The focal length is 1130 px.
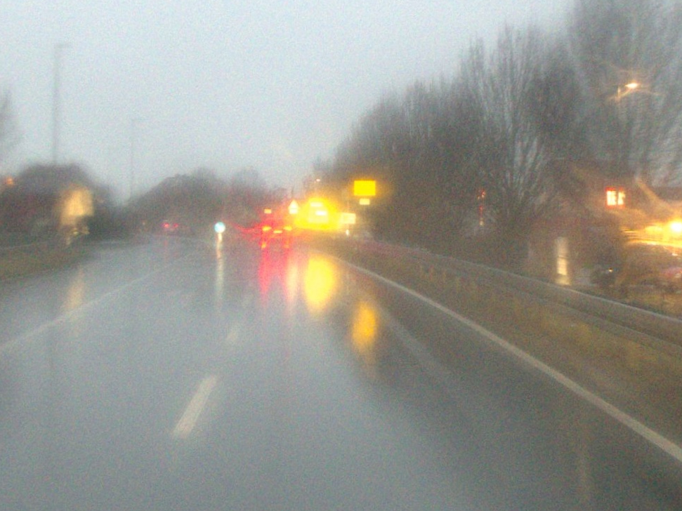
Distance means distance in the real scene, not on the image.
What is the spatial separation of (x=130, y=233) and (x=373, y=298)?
107 feet

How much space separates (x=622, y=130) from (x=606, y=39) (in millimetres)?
2223

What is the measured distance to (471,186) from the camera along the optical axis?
33.4m

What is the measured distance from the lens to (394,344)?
159 ft

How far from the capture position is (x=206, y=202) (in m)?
69.1

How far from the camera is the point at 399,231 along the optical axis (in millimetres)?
48466

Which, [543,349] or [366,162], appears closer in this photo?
[543,349]

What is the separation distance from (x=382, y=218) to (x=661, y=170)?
2634 cm

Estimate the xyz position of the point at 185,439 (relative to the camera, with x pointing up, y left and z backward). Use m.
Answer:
(-1.27, 1.12, -8.20)

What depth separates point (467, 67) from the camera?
33.7 metres

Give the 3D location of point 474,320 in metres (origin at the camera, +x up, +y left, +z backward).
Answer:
(-0.92, -1.99, -17.06)

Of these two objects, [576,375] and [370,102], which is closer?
[576,375]

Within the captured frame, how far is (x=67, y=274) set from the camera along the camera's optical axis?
232 feet

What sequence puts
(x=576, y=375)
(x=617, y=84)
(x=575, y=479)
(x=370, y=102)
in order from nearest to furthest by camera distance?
(x=576, y=375) → (x=575, y=479) → (x=617, y=84) → (x=370, y=102)

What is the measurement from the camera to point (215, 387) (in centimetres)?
1017

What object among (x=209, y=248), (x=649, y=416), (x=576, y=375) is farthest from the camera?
(x=209, y=248)

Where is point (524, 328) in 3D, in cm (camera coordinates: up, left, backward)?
(-97, -255, -1591)

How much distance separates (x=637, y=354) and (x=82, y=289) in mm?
61280

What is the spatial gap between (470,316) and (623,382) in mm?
6827

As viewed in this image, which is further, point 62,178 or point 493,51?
point 62,178

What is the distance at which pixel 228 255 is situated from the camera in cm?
6943

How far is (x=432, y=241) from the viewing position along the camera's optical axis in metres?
45.2

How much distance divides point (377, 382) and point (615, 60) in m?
28.5
